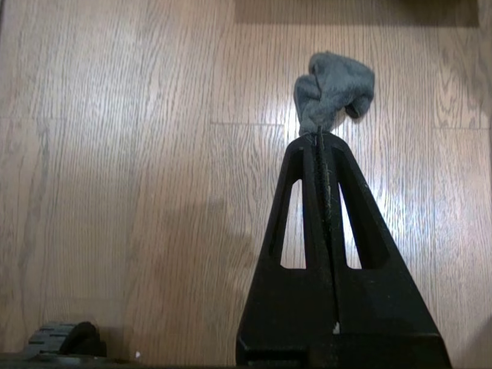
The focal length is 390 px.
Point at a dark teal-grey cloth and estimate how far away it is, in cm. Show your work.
Location: (336, 86)
Edge pixels: (294, 96), (373, 84)
Size in pixels = sqrt((373 - 294)**2 + (96 - 84)**2) = 80 px
Actual size ~ 13.1 cm
Distance from the camera = focal length * actual size / size in pixels = 390 * 13.1 / 80 = 63.9 cm
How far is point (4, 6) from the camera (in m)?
0.704
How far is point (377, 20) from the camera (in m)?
0.688
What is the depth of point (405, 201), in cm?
63.7
